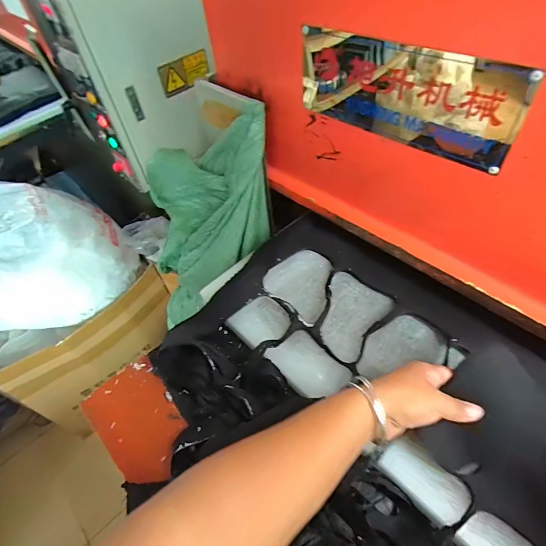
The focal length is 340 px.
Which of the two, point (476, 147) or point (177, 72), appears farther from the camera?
point (177, 72)

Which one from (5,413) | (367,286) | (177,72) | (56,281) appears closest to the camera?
(367,286)

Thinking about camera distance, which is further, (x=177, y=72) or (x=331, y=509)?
(x=177, y=72)

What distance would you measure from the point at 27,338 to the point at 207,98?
0.991 meters

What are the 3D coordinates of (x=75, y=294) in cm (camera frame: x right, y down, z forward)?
(-69.2, 7.5, 120.4)

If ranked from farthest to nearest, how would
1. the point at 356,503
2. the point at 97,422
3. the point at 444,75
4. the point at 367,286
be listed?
the point at 367,286 > the point at 97,422 > the point at 356,503 > the point at 444,75

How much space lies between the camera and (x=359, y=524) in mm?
367

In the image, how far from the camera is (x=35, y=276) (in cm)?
102.3

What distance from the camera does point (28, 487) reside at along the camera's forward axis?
126.8 centimetres

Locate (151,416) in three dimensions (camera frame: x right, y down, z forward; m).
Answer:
(-0.163, 0.192, 0.463)

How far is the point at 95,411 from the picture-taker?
0.478m

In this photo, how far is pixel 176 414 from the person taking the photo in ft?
1.524

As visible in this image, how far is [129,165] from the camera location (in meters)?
1.017

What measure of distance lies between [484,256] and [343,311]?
19.9 cm

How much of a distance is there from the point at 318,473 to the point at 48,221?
1.044 metres

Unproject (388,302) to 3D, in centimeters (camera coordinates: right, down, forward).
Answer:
(17.5, 4.4, 52.0)

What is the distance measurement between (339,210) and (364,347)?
21.8cm

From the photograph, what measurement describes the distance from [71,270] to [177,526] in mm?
1081

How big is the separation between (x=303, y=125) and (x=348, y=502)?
19.94 inches

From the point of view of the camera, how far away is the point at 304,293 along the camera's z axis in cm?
54.9

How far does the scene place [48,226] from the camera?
1018 millimetres

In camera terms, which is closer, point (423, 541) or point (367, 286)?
point (423, 541)

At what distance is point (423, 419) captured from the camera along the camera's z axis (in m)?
0.334
